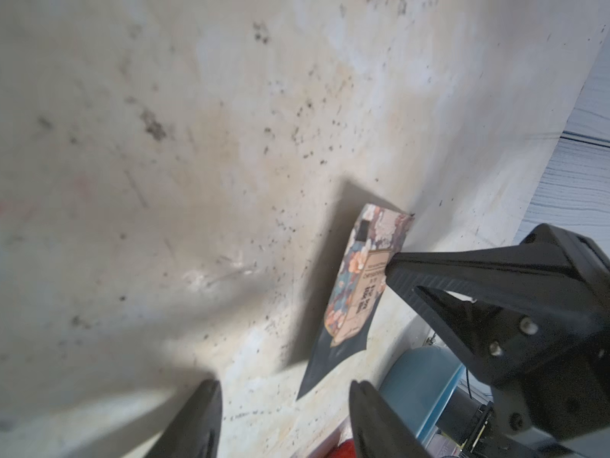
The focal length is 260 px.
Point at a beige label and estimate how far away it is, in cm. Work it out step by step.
Position in the image: (369, 287)
Endpoints: (347, 338), (384, 250)
Apparent size = √((384 - 347)² + (338 - 250)²) = 95 px
True size ≈ 4.9 cm
Distance = focal length · true size / apparent size = 260 · 4.9 / 95 = 13.4 cm
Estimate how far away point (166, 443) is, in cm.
6.4
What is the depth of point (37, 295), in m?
0.050
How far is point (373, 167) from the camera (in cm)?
10.6
